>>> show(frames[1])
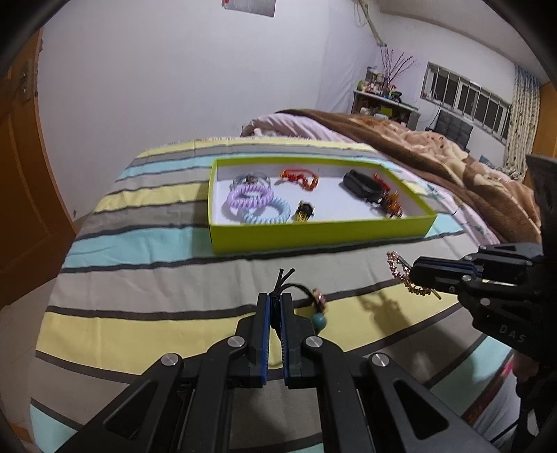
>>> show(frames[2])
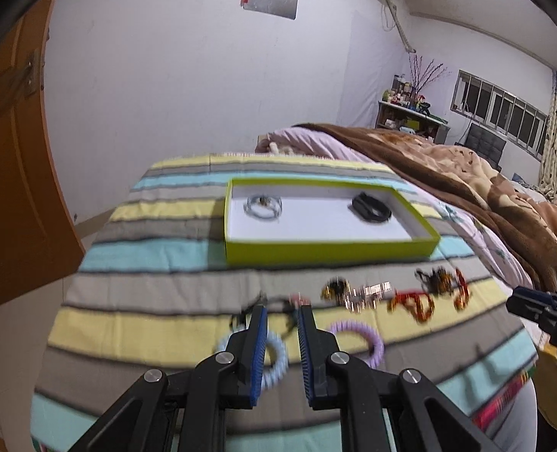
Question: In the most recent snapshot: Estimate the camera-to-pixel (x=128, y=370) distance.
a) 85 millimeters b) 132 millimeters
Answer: b)

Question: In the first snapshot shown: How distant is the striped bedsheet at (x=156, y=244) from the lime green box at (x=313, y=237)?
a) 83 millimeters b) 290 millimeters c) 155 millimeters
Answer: c)

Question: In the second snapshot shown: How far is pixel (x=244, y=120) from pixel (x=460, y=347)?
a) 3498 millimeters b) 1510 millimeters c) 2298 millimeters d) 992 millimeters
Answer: b)

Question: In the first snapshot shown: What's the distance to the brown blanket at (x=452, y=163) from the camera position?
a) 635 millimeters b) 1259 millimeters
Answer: a)

